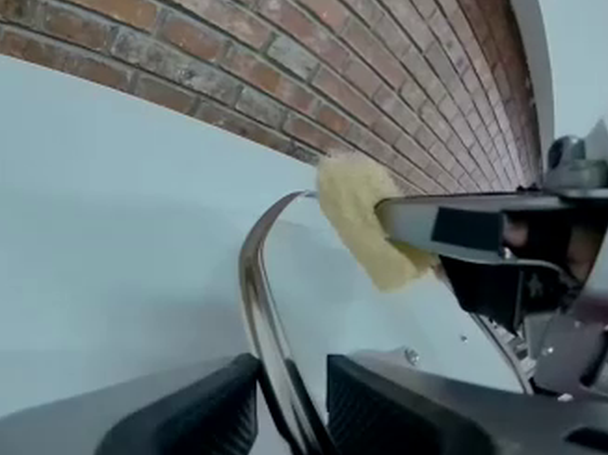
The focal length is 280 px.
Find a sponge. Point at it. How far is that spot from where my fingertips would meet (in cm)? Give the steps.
Where the fingertips would meet: at (307, 348), depth: about 11.0 cm
Sponge: at (359, 218), depth: about 17.2 cm
Forward = object depth - fingertip depth = 17.2 - 11.0 = 6.2 cm
Right of the fingertips: about 3.7 cm
Down from the fingertips: about -5.4 cm
Distance = sqrt(forward^2 + right^2 + down^2) = sqrt(6.2^2 + 3.7^2 + (-5.4)^2) = 9.0 cm
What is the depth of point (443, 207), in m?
0.137
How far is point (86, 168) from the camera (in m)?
0.202
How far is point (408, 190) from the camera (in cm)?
104.0
